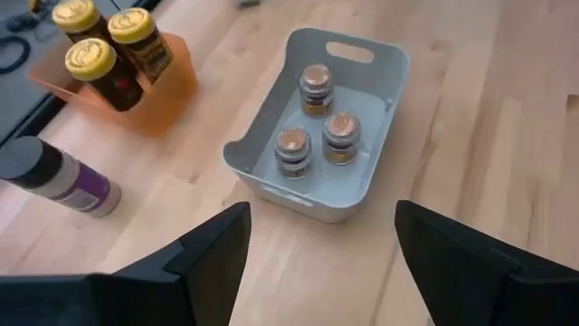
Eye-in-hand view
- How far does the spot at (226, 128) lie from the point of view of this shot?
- 38.2cm
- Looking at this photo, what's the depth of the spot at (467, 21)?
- 42.6cm
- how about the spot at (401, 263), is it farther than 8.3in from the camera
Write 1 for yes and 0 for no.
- 1
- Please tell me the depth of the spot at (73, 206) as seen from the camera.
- 30.7cm
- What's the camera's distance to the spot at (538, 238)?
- 29.0cm
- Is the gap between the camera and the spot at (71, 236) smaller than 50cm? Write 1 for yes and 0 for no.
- 1
